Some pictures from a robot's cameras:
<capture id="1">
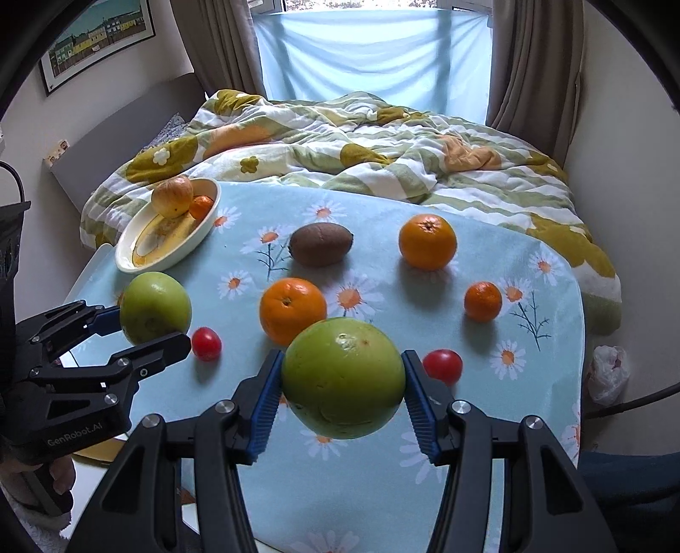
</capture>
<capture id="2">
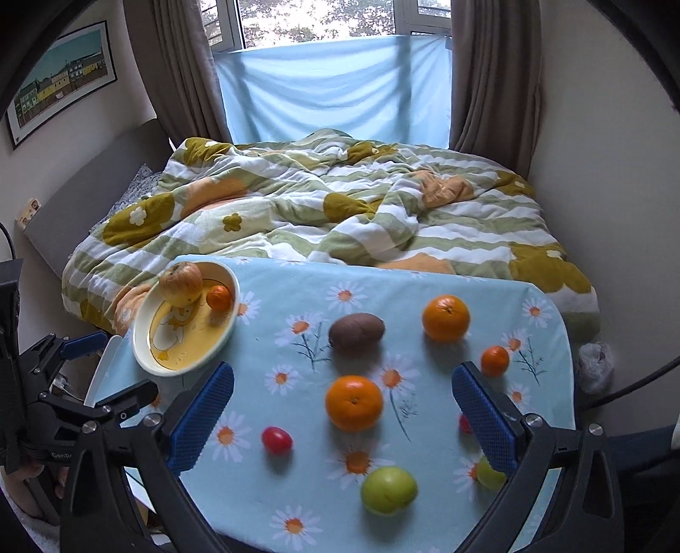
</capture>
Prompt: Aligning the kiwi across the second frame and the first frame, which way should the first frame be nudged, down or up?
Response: down

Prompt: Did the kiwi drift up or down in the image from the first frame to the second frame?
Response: down

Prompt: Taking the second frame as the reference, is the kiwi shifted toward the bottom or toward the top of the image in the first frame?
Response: toward the top

